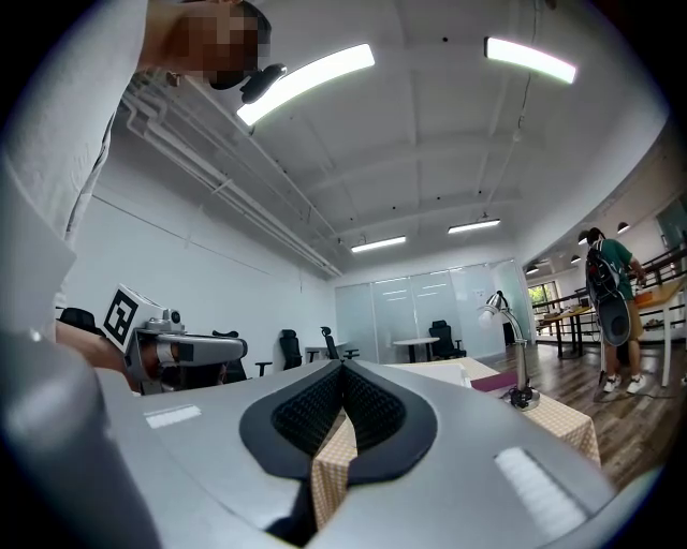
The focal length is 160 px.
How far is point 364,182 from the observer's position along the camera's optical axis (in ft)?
9.137

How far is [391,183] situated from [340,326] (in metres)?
3.677

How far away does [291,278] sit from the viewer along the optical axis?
323.7cm

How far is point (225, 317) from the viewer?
5.934ft

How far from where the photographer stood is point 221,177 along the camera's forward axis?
139.4 cm

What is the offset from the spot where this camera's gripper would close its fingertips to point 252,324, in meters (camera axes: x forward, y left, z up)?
(2.058, 1.333, -0.659)

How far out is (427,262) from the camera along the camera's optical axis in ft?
12.856

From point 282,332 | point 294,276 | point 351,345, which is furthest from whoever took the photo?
point 351,345

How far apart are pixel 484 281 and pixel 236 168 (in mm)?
5552

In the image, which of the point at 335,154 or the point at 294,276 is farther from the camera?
the point at 294,276

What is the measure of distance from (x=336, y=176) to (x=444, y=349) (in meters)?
4.002

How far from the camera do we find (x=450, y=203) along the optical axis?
9.909 feet

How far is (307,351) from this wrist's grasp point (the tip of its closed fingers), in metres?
3.265

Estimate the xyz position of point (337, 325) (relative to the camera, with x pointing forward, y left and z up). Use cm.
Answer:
(440.7, 16.8, -137.4)

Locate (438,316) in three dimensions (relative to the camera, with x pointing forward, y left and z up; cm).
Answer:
(345.9, -224.1, -96.2)

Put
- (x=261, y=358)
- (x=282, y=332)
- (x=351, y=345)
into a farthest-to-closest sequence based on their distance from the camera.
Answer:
1. (x=351, y=345)
2. (x=282, y=332)
3. (x=261, y=358)

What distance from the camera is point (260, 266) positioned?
2.568 meters

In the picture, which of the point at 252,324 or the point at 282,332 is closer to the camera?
the point at 252,324

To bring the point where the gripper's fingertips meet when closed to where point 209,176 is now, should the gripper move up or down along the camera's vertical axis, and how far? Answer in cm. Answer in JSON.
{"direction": "up", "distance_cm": 123.0}

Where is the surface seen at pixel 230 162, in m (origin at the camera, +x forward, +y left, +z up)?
(1.884, 1.739, 1.751)

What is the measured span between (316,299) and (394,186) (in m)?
3.041

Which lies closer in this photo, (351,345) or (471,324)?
(471,324)

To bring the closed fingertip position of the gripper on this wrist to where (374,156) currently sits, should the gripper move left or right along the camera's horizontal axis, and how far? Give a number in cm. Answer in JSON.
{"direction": "right", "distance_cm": 50.1}

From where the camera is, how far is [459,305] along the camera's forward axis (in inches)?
130.72

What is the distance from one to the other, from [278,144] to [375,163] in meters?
1.534

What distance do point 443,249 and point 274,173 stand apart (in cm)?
420.9

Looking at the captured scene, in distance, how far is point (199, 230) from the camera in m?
1.651
